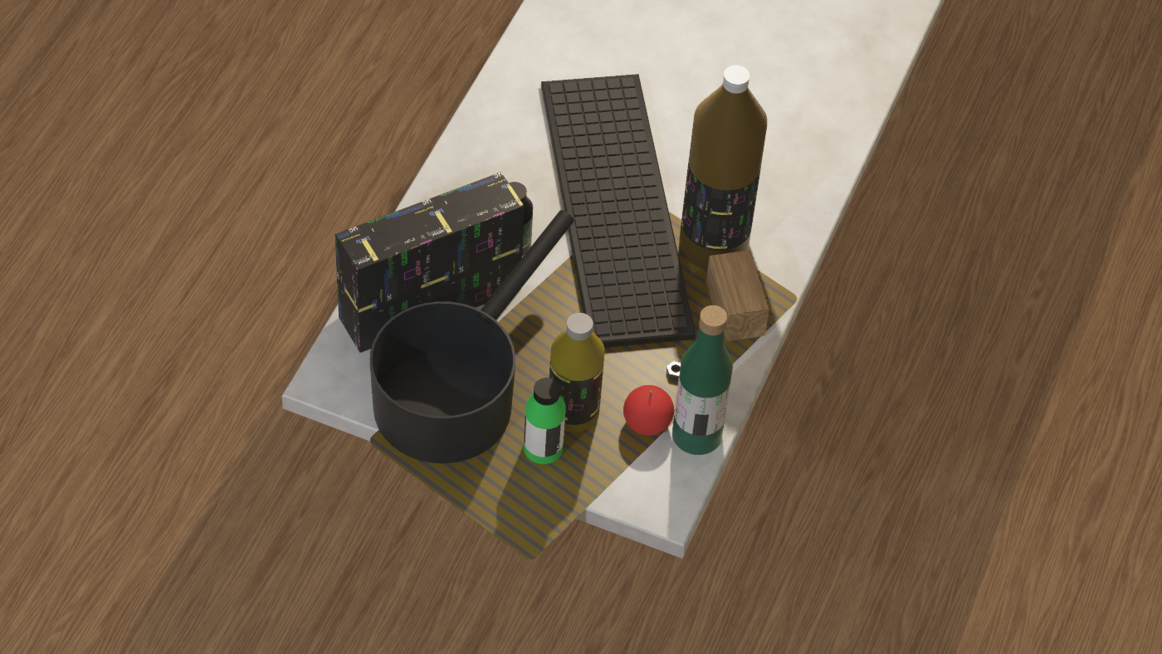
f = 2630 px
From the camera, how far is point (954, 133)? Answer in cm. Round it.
446

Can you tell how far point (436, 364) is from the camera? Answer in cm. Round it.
317

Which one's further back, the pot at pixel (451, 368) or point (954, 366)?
point (954, 366)

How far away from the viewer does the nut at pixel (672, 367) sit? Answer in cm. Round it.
318

